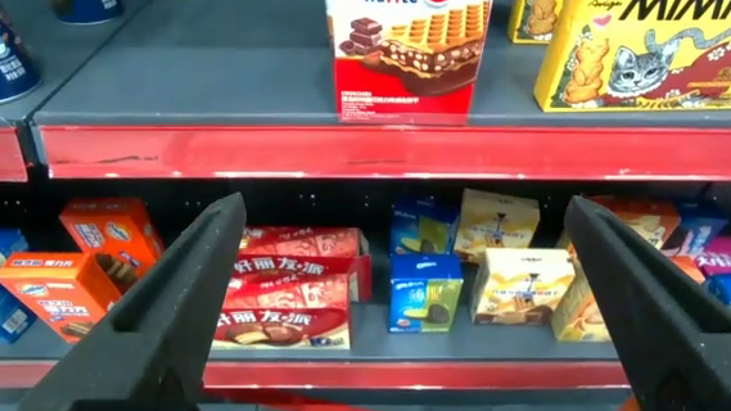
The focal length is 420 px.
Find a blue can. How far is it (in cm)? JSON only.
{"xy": [4, 77], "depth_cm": 33.4}
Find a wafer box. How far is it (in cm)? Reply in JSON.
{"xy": [62, 284], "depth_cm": 53.6}
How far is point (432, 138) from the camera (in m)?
0.319
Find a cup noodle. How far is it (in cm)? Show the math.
Location: (407, 31)
Endpoints: (335, 56), (481, 56)
Size in the image = 481 - 335 = 146 px
Physical size ≈ 9.6 cm
Distance = focal length · physical size / size in the image = 420 · 9.6 / 146 = 27.6 cm
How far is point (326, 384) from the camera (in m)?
0.652
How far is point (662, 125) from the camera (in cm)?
32.5
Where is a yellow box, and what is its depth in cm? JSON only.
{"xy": [658, 48], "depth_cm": 29.4}
